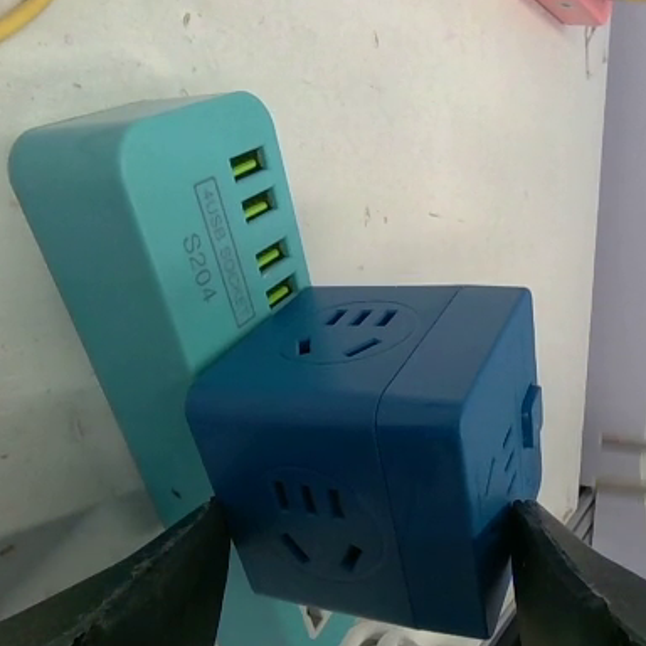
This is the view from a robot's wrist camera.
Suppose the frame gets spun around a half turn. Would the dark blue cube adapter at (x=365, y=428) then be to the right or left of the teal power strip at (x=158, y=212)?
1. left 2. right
1
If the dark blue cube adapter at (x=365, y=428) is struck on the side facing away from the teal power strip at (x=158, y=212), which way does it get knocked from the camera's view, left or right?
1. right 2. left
2
